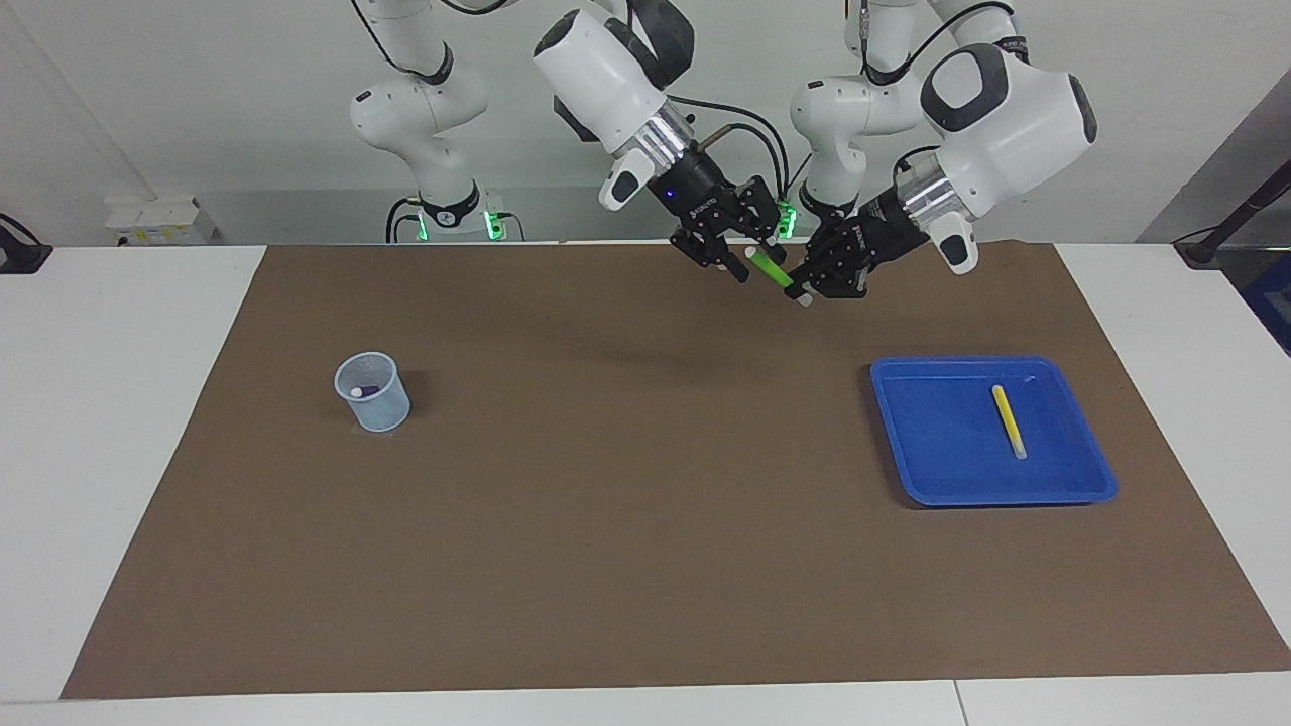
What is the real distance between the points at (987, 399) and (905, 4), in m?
0.656
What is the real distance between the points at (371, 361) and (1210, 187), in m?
2.970
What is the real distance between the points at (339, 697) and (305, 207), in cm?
160.2
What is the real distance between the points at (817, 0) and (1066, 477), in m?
1.199
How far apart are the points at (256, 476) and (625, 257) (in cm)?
72.5
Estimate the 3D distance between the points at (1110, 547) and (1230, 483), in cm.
26.1
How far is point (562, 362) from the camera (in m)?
1.074
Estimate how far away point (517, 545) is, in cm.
88.5
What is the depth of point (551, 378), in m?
1.052
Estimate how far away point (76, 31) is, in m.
1.464
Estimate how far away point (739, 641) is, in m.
0.816
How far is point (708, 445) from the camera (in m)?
0.988
